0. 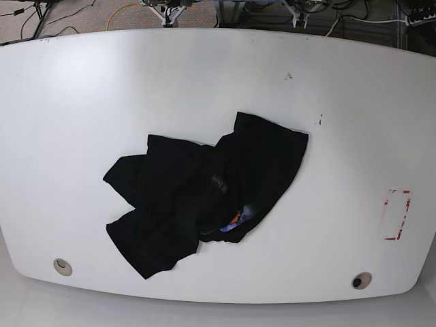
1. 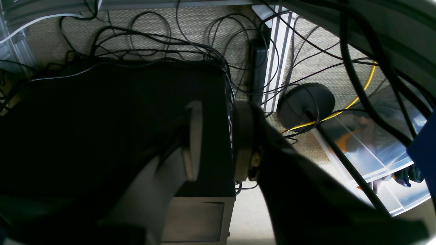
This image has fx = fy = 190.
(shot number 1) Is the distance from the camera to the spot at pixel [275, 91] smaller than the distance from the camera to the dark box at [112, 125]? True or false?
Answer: false
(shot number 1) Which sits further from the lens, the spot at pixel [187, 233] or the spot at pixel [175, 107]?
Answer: the spot at pixel [175, 107]
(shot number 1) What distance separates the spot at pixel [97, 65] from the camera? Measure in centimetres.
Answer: approximately 53.0 centimetres
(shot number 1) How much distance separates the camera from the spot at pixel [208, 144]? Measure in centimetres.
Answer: approximately 29.9 centimetres
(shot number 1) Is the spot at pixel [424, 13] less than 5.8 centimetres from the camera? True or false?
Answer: false
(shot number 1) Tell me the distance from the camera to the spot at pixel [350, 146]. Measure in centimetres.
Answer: approximately 68.2 centimetres
